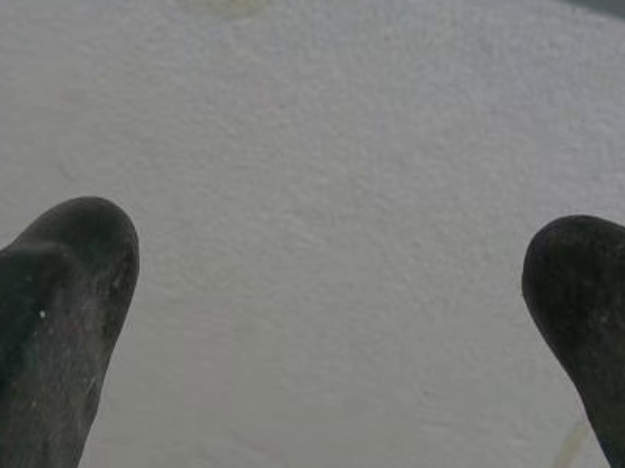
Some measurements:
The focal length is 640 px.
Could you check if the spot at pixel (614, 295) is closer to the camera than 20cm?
yes
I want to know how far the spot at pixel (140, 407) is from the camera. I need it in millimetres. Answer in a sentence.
In this image, the depth of the spot at pixel (140, 407) is roughly 355mm.
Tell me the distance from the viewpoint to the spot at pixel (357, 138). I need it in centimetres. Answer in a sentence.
The spot at pixel (357, 138) sits 25.9cm from the camera.
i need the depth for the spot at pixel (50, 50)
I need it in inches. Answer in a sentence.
Looking through the camera, the spot at pixel (50, 50) is about 10.0in away.
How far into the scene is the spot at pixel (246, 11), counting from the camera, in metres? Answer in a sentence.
In this image, the depth of the spot at pixel (246, 11) is roughly 0.236m.
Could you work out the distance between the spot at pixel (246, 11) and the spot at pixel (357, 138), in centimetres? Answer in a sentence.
Measured point to point, the spot at pixel (246, 11) and the spot at pixel (357, 138) are 6.7cm apart.
